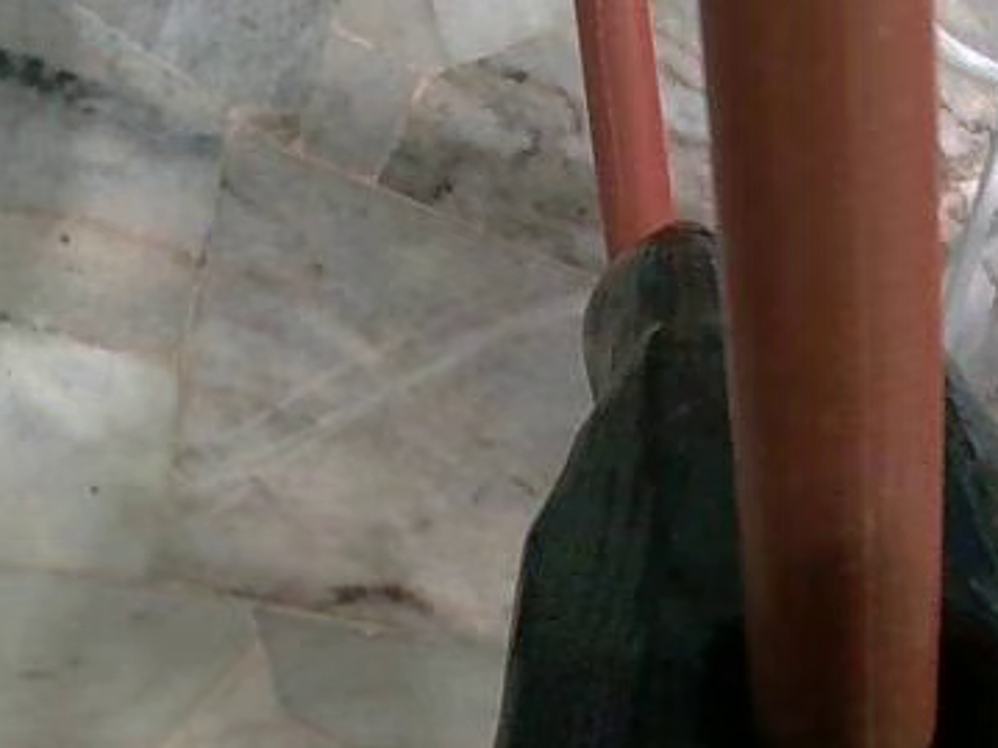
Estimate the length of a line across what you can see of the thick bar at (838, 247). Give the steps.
Real size ≈ 1.0 cm
Endpoints: (727, 252), (938, 243)
Size in pixels = √((938 - 727)² + (252 - 243)²) = 211 px
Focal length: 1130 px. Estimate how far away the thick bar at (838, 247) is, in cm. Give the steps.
Distance = focal length · real size / size in pixels = 1130 · 1.0 / 211 = 5.4 cm
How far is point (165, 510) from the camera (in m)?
0.788
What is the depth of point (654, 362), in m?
0.074
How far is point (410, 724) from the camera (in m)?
0.907
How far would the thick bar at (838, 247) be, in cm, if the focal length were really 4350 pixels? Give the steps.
Distance = focal length · real size / size in pixels = 4350 · 1.0 / 211 = 20.6 cm
